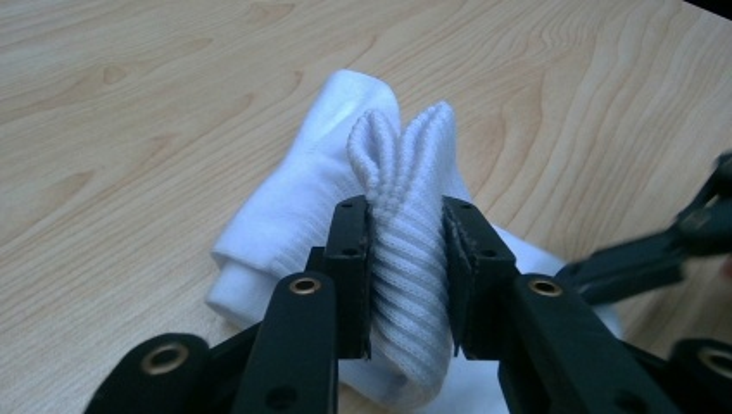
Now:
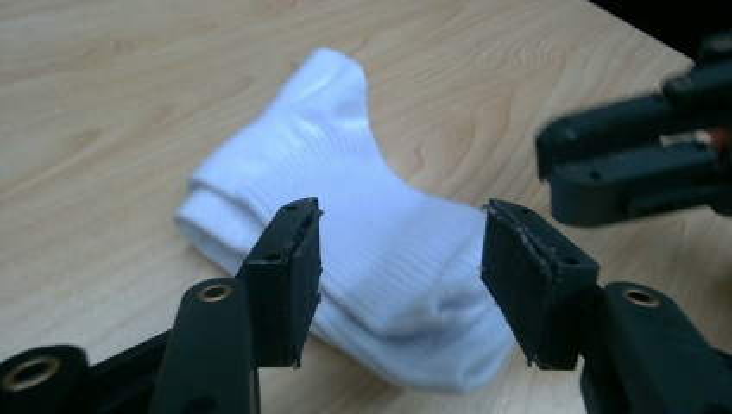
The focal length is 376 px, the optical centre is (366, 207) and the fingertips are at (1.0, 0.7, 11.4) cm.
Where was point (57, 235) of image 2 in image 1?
[51, 300]
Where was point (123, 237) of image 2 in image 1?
[124, 295]
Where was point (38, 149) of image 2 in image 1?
[26, 200]
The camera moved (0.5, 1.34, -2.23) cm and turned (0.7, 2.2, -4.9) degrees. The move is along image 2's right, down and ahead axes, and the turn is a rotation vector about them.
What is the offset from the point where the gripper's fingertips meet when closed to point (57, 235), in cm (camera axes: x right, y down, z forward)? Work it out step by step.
Same point in image 1: (51, 300)
Lens distortion: small
With the camera's turn undone = (51, 300) rotated by (-0.7, -2.2, 4.9) degrees = (17, 279)
Shift in y = 279 − 235 = 44 px
Pixels from centre = 279 − 207 = 72 px
Depth = (focal length × move down − pixels from centre × move ahead) ÷ shift = (376 × 1.34 − 72 × (-2.23)) ÷ 44 = (503.84 − (-160.56)) ÷ 44 = 664.4 ÷ 44 = 15.1 cm
Right of the camera = (x − centre x) × depth ÷ focal length = (57 − 366) × 15.1 ÷ 376 = -12.4 cm
Down from the camera = (y − centre y) × depth ÷ focal length = (235 − 207) × 15.1 ÷ 376 = 1.1 cm
From the fingertips = (right, down, depth) − fingertips = (-12.4, 1.1, 15.1) − (1.0, 0.7, 11.4) = (-13.4, 0.4, 3.7) cm
Would closing now pinch that exact spot? no
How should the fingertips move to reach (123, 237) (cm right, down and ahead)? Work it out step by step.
Same point in image 1: (124, 295)
Lens distortion: small
With the camera's turn undone = (124, 295) rotated by (-0.7, -2.2, 4.9) degrees = (95, 280)
Shift in y = 280 − 237 = 43 px
Pixels from centre = 280 − 207 = 73 px
Depth = (focal length × move down − pixels from centre × move ahead) ÷ shift = (376 × 1.34 − 73 × (-2.23)) ÷ 43 = (503.84 − (-162.79)) ÷ 43 = 666.63 ÷ 43 = 15.5 cm
Right of the camera = (x − centre x) × depth ÷ focal length = (123 − 366) × 15.5 ÷ 376 = -10.0 cm
Down from the camera = (y − centre y) × depth ÷ focal length = (237 − 207) × 15.5 ÷ 376 = 1.2 cm
From the fingertips = (right, down, depth) − fingertips = (-10.0, 1.2, 15.5) − (1.0, 0.7, 11.4) = (-11.0, 0.5, 4.1) cm
Would closing now pinch that exact spot? no
